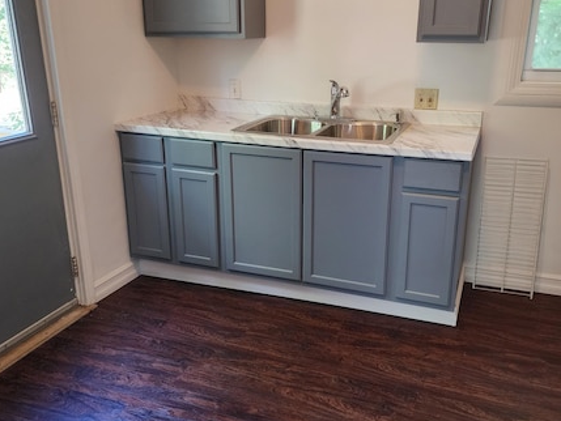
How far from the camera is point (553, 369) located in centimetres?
234

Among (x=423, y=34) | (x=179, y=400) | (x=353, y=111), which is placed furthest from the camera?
(x=353, y=111)

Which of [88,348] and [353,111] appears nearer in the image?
[88,348]

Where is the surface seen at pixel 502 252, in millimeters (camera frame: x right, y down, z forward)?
(1278, 244, 3012)

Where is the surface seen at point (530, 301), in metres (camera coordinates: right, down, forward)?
(1.40, 0.51, 2.93)

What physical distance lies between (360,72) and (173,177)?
4.01 ft

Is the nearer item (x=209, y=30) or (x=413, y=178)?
(x=413, y=178)

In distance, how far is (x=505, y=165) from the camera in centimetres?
289

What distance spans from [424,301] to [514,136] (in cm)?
104

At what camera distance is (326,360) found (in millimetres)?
2426

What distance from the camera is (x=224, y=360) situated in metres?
2.44

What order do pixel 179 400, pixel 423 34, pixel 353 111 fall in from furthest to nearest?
pixel 353 111, pixel 423 34, pixel 179 400

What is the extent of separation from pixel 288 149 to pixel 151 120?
91 centimetres

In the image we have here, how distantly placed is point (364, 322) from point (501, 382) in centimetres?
72

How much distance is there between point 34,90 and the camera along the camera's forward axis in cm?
243

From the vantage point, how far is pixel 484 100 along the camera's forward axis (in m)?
2.83

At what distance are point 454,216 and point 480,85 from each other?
0.84 m

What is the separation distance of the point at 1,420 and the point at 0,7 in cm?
169

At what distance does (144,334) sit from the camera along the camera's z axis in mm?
2662

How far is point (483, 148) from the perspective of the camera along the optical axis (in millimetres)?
2917

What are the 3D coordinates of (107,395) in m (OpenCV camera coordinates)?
(-0.72, 0.77, 2.21)

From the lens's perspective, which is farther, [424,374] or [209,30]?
[209,30]

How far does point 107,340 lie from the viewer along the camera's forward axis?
2.60m
